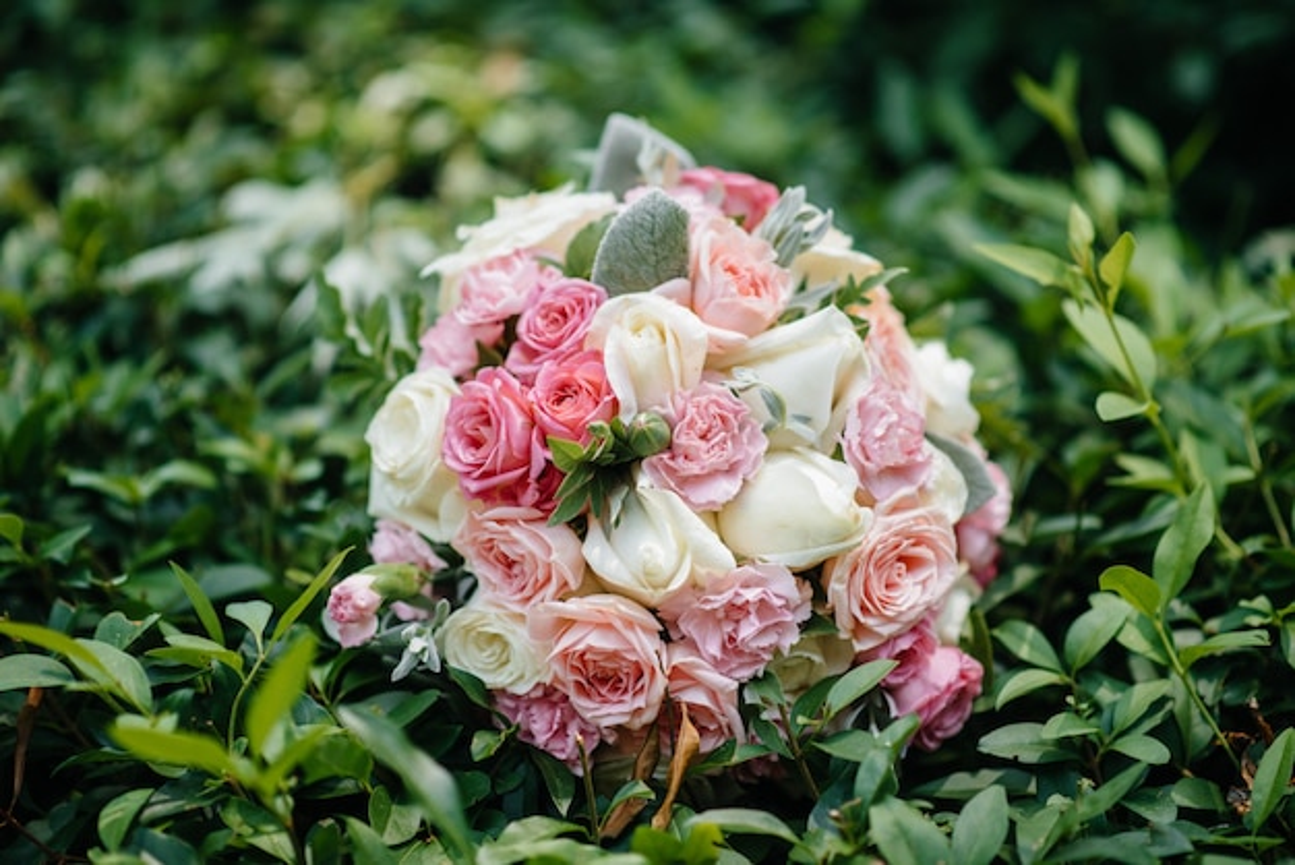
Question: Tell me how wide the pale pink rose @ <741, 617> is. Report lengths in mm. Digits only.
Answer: 50

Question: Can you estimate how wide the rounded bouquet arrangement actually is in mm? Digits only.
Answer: 232

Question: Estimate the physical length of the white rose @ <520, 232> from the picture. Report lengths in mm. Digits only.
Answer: 80

